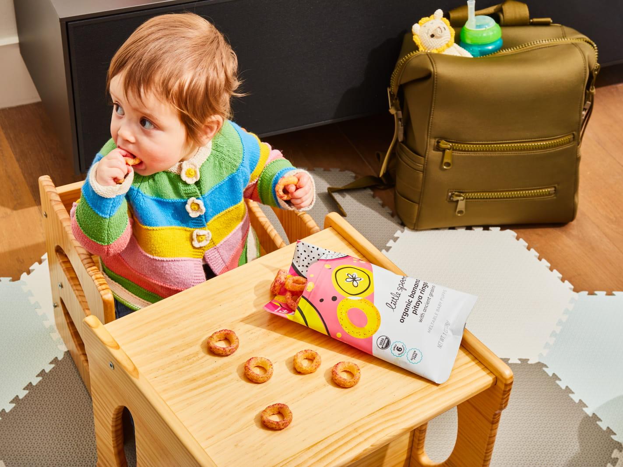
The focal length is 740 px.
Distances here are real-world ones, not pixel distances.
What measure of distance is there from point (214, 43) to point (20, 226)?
904 mm

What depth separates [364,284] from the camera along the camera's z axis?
0.97 m

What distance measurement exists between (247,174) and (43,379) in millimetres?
592

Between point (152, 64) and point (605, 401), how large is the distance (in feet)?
3.41

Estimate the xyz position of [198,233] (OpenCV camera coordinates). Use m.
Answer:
(-0.17, 0.00, 1.12)

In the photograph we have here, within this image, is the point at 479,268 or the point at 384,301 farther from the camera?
the point at 479,268

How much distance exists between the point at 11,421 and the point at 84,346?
7.1 inches

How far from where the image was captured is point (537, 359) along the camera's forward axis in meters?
1.48

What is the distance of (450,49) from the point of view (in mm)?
1675

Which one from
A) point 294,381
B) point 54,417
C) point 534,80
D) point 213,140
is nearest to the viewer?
point 294,381

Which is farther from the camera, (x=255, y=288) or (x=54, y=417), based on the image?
(x=54, y=417)

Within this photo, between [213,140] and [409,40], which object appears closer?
[213,140]

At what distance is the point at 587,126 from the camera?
2.10 meters

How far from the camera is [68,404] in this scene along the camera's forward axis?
4.42 feet

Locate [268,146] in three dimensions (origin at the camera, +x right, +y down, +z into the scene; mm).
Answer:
(-70, -141, 1206)

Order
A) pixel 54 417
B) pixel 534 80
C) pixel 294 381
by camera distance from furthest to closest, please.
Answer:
pixel 534 80 > pixel 54 417 > pixel 294 381

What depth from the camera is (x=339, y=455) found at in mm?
824

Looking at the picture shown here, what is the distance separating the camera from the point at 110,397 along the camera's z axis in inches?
39.6

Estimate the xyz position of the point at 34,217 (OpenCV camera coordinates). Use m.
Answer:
(-0.65, -0.04, 1.73)

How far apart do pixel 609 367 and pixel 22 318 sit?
1174 millimetres

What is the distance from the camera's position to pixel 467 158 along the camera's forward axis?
1648 mm

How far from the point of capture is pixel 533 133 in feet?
5.39

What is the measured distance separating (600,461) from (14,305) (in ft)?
3.82
